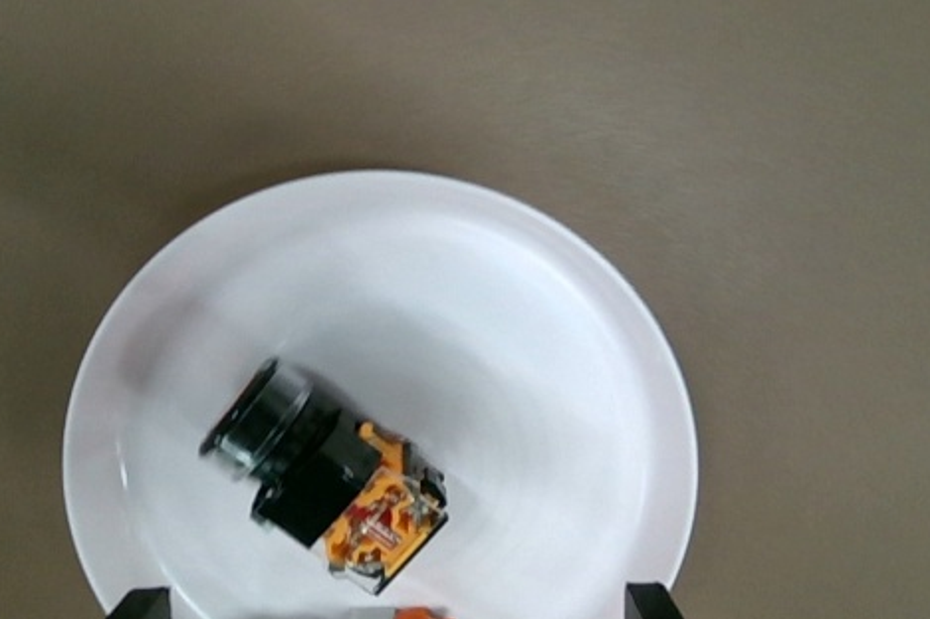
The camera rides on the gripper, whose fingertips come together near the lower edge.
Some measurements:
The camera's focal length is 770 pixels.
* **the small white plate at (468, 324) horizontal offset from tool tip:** 2 centimeters right
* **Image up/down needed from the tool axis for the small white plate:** up
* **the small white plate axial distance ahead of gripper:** 7 centimeters
